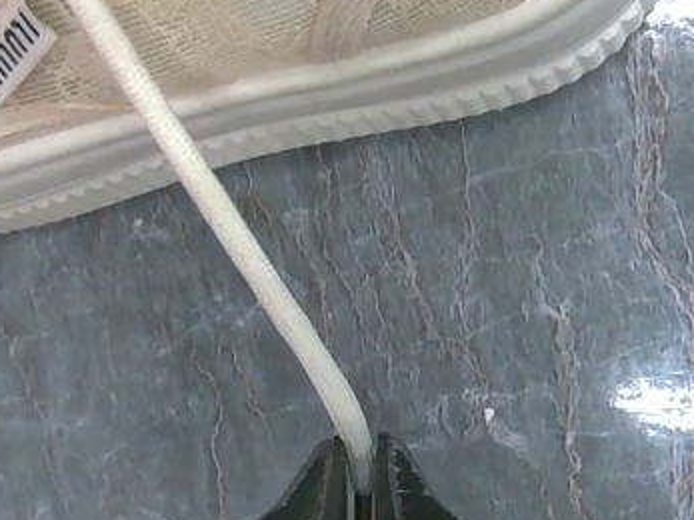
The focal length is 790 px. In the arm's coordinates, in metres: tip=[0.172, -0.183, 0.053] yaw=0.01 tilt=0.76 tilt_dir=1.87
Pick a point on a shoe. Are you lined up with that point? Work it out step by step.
Shoe: pixel (299, 9)
Spot straight below the gripper: (412, 404)
Gap right in the picture ~ -0.004 m
Gap up in the picture ~ 0.076 m
Picture right, in the arm's axes = (cos(yaw), sin(yaw)) = (cos(0.01), sin(0.01)) = (1.000, 0.010)
Picture up, in the arm's axes = (-sin(yaw), cos(yaw)) = (-0.010, 1.000)
Move = gap right * picture right + gap up * picture up = -0.004 * (1.000, 0.010) + 0.076 * (-0.010, 1.000) = (-0.005, 0.076) m
Target = tip + move = (0.172, -0.183) + (-0.005, 0.076) = (0.167, -0.107) m
Distance to move = sqrt((-0.005)**2 + 0.076**2) = 0.076 m
Lined up (within 0.02 m)? 0.076 >= 0.02, so no
